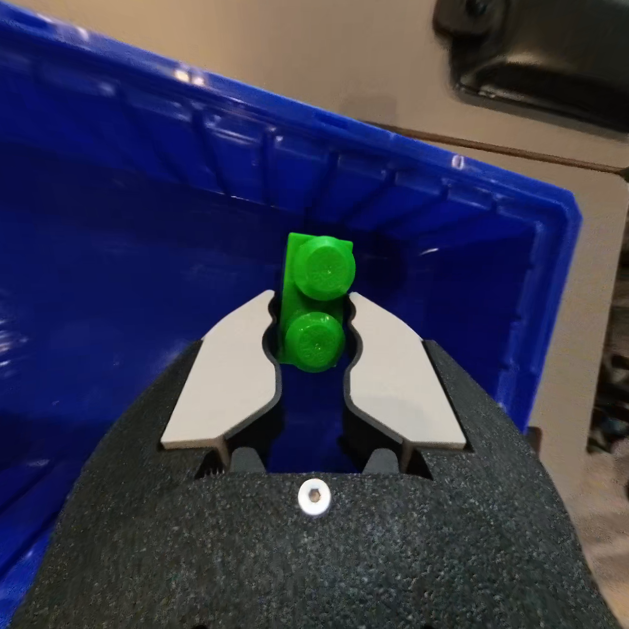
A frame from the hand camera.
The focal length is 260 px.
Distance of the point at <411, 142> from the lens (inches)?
about 5.0 in
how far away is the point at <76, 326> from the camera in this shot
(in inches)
about 8.0 in
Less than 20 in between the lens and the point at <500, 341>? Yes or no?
yes
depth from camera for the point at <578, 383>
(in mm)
about 291 mm
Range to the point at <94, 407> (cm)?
about 21.0 cm
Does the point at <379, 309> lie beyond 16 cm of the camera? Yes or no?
no
